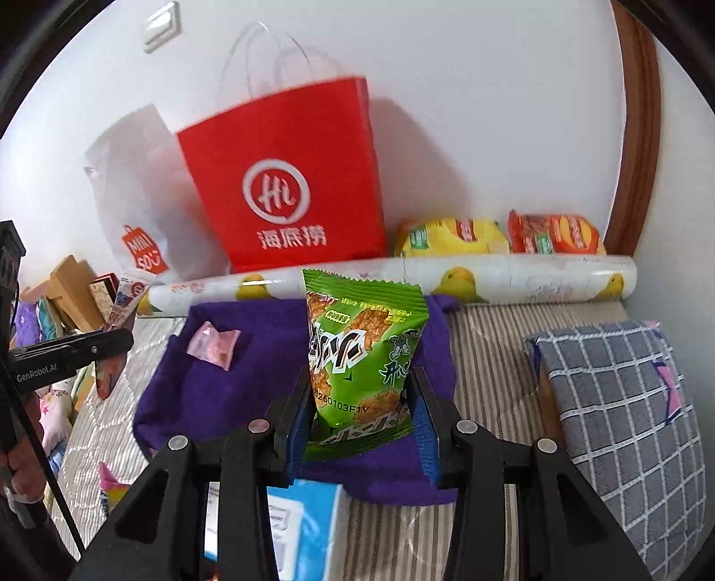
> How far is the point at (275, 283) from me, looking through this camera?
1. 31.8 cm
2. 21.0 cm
1.
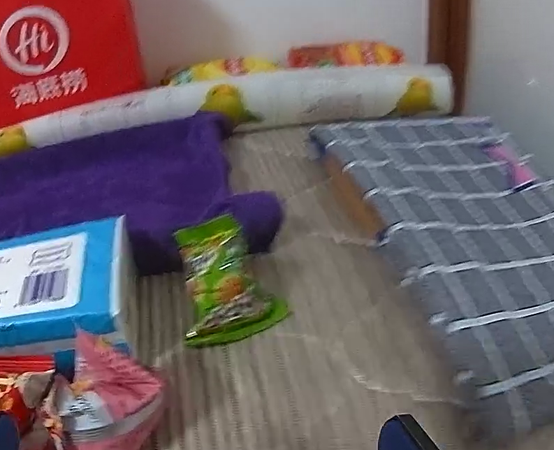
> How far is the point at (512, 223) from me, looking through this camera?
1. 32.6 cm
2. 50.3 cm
1.
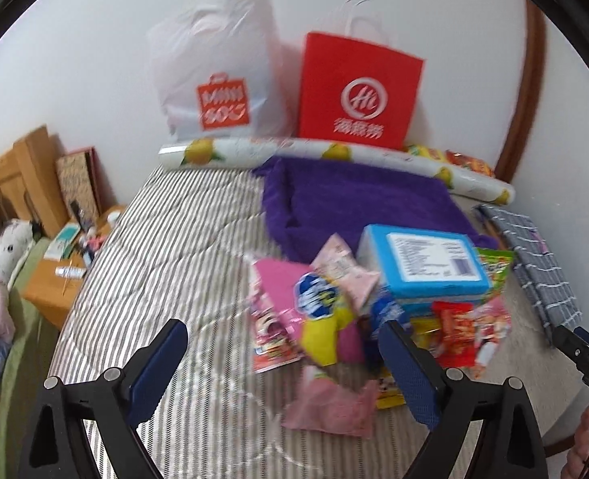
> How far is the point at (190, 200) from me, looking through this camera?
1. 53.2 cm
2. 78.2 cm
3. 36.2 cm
3.
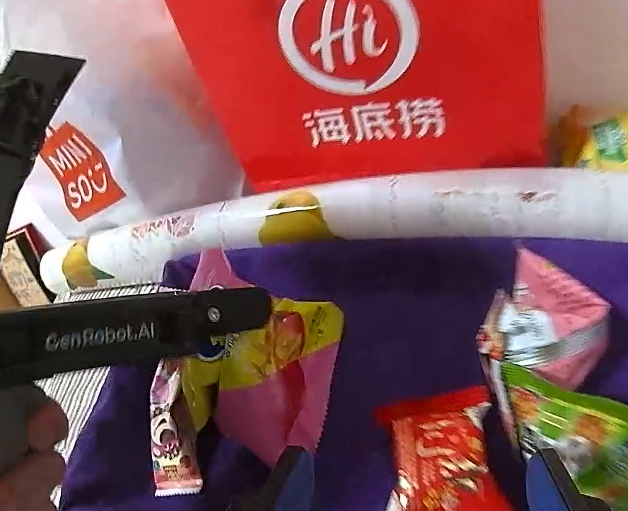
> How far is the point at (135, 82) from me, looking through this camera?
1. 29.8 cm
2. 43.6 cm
1.
